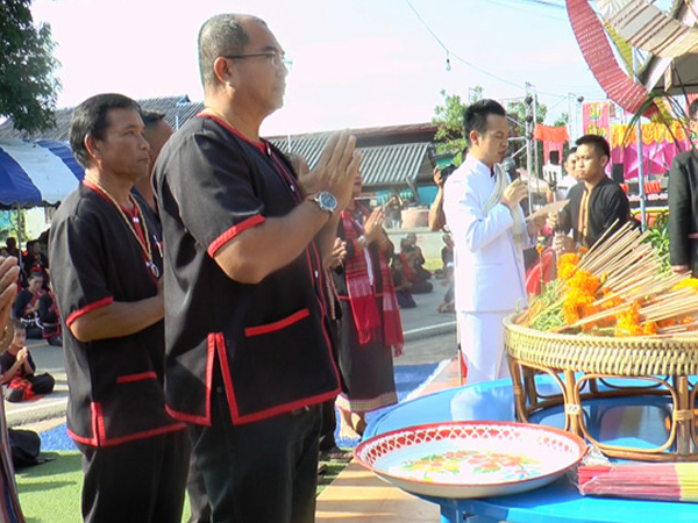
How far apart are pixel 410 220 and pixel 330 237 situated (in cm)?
2029

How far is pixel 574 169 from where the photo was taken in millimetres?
5956

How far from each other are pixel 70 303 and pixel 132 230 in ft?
0.98

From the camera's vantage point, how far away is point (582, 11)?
498 cm

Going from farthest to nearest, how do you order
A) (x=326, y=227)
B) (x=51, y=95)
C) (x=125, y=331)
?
(x=51, y=95), (x=125, y=331), (x=326, y=227)

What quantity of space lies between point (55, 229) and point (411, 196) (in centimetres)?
2569

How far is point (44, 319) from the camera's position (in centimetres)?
1070

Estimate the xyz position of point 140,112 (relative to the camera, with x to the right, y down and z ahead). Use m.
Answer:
(-0.73, -0.52, 2.77)

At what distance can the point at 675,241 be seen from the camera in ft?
16.2

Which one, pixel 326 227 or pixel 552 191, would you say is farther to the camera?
pixel 552 191

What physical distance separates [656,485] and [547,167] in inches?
808

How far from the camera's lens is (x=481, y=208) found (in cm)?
390

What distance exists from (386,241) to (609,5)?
215cm

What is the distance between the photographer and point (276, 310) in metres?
1.71

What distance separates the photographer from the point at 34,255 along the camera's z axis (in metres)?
15.2

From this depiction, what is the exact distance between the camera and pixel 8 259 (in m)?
1.76

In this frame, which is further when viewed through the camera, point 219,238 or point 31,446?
point 31,446

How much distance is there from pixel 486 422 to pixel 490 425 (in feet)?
0.06

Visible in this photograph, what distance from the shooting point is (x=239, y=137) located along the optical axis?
5.75 ft

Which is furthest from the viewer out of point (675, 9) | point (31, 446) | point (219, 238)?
point (675, 9)

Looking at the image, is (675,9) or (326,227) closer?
(326,227)

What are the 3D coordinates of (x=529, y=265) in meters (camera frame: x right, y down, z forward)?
(1.58, 0.04, 7.06)

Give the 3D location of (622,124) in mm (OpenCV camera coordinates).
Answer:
(6445, -3219, 19050)
